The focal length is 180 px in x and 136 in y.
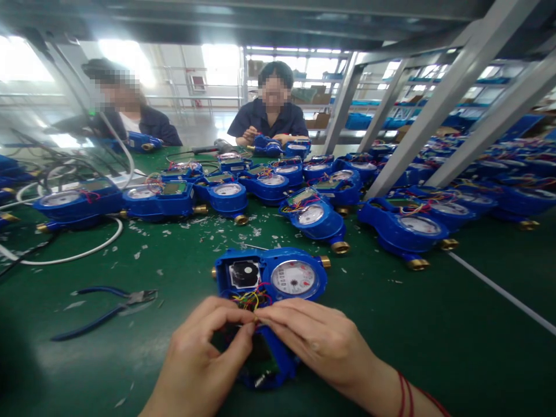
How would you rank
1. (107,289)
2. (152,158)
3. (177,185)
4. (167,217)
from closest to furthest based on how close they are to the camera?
1. (107,289)
2. (177,185)
3. (167,217)
4. (152,158)

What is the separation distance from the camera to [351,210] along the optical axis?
498mm

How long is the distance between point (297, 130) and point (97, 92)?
3.338ft

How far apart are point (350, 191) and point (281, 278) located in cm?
31.5

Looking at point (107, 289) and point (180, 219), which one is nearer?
point (107, 289)

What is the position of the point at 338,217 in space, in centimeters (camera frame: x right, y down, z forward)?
(11.6, 2.4, 36.6)

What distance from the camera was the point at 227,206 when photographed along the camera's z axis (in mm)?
399

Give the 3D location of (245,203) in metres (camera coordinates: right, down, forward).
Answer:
(-0.081, -0.017, 0.429)

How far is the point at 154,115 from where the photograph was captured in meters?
0.991

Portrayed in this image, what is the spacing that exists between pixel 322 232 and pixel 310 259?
11.9 cm

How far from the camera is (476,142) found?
0.408 meters

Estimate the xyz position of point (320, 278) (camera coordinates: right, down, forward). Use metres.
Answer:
(0.054, 0.121, 0.243)

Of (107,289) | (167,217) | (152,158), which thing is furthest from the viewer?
(152,158)

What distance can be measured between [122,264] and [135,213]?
146 millimetres

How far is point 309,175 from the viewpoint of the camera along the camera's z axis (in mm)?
536

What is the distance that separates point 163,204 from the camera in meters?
0.359

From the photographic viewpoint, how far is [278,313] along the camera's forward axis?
175 millimetres

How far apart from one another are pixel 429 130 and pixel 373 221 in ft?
0.786

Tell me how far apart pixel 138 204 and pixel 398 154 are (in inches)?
21.97

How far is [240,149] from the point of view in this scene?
0.946 m

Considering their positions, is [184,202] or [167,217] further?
[167,217]

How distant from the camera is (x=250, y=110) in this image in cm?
101.0
